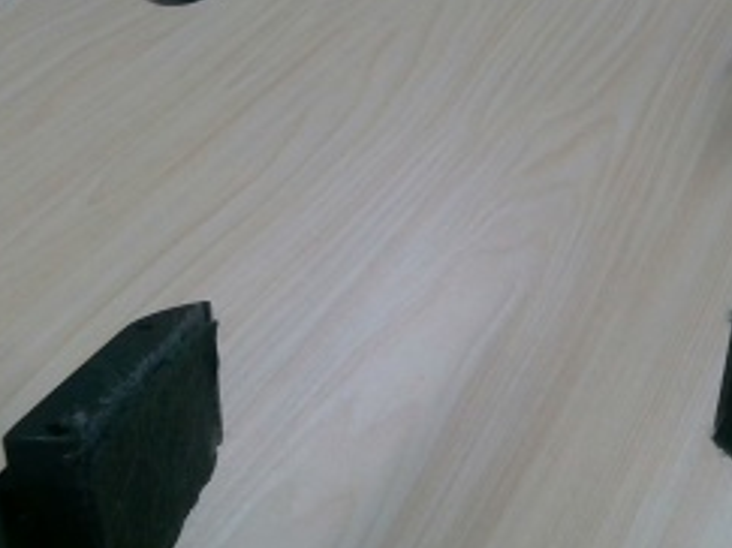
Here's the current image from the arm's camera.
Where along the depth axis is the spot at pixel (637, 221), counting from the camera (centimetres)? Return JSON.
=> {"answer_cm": 30.1}
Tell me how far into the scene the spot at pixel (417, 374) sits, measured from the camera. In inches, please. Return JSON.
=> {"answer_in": 10.2}
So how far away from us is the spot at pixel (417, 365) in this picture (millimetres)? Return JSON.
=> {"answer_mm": 261}
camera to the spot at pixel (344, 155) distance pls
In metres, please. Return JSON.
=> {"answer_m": 0.333}
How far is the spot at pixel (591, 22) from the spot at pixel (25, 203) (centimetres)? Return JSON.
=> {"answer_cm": 32.9}
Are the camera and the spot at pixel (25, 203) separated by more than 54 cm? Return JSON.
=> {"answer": false}
